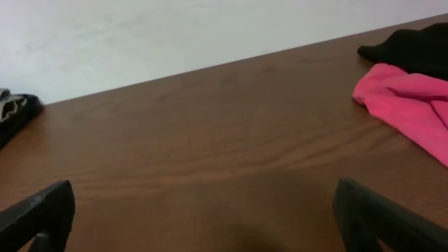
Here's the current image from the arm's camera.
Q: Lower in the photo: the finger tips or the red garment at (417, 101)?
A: The finger tips are lower in the photo.
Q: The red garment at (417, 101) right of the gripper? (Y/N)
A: Y.
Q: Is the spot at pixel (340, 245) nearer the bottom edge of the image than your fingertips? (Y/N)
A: Y.
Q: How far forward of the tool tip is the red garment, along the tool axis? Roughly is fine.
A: The red garment lies ahead of the gripper tips, along the gripper axis, by 234 mm.
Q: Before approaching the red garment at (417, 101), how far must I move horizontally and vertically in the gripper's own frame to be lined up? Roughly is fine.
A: The in-plane displacement from the gripper axis to the red garment at (417, 101) amounts to 272 mm to the right and 64 mm down.
